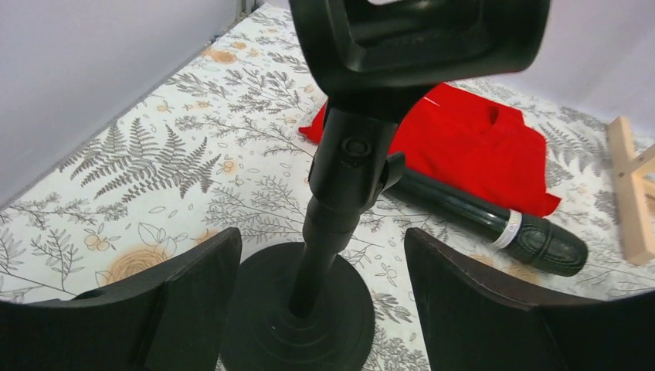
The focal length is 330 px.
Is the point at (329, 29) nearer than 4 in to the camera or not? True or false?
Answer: true
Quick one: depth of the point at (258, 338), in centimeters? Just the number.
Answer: 21.2
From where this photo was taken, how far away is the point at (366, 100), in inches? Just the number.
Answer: 3.2
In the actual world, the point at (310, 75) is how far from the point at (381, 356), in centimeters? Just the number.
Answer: 34.5
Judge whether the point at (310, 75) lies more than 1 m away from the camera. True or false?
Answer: false
